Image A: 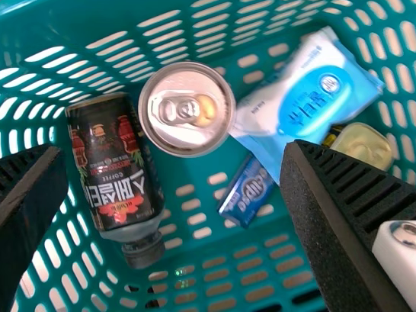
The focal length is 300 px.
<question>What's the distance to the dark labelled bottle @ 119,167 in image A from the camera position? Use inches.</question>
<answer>10.2 inches</answer>
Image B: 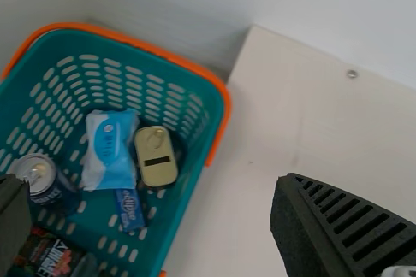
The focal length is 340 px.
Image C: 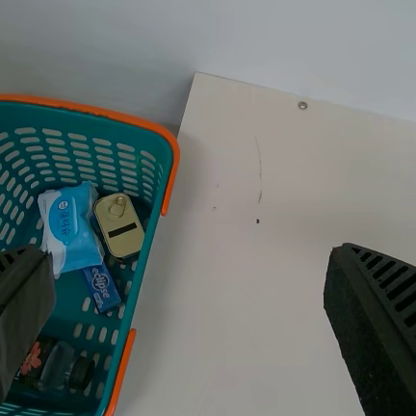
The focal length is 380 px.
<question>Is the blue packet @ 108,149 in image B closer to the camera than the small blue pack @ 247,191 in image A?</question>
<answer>no</answer>
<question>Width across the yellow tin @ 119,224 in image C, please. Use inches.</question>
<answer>2.2 inches</answer>
